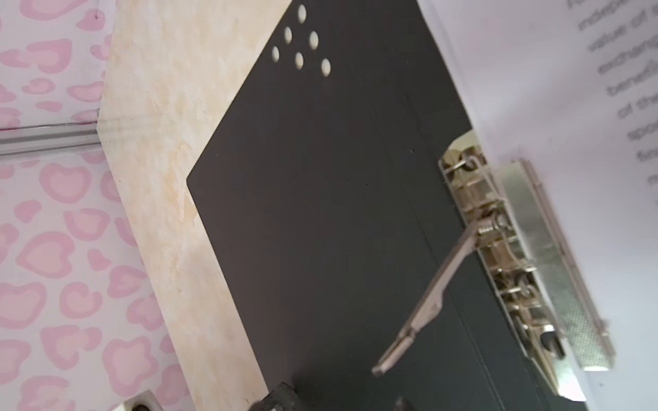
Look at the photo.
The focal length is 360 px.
Can you tell if the metal spine clip at [533, 252] is more than 7 in away from the camera?
[a] Yes [b] No
b
Can you tell if the surface at [208, 295] is more than 20 in away from the camera?
[a] Yes [b] No
b
Can you tell if the surface at [381, 258] is more than 20 in away from the camera?
[a] No [b] Yes
a
Can you tell if the surface at [564, 408] is more than 9 in away from the camera?
[a] No [b] Yes
a
Can you tell if the surface at [114, 52] is more than 9 in away from the camera?
[a] Yes [b] No
a
